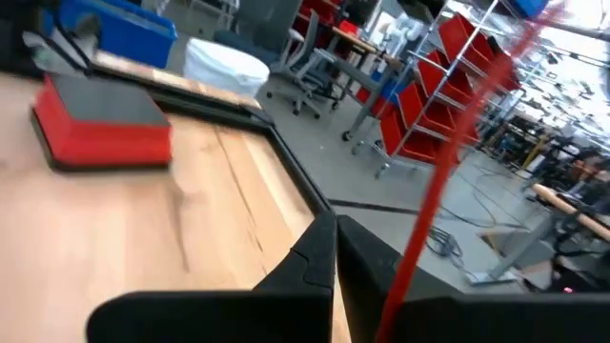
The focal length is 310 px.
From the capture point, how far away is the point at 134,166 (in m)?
0.322

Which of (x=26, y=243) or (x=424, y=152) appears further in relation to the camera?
(x=424, y=152)

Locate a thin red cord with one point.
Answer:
(446,163)

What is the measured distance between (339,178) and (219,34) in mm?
1448

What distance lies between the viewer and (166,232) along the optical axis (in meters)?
0.281

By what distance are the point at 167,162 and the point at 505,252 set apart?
3190 millimetres

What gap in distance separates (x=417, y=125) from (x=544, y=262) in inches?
57.31

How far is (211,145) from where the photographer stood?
0.452m

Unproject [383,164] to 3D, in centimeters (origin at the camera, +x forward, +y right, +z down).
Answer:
(305.2, 76.1, -8.7)

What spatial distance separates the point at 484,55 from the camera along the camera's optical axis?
2694 mm

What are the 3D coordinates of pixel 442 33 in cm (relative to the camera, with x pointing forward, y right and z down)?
(266.4, 118.4, -121.2)

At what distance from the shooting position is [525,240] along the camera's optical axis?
2180 mm

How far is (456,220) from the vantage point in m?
2.945

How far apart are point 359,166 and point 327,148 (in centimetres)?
36.0

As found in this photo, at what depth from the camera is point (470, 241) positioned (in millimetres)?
2683

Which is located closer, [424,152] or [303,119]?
[424,152]

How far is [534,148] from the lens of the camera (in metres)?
4.677

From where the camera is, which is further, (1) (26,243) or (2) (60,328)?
(1) (26,243)
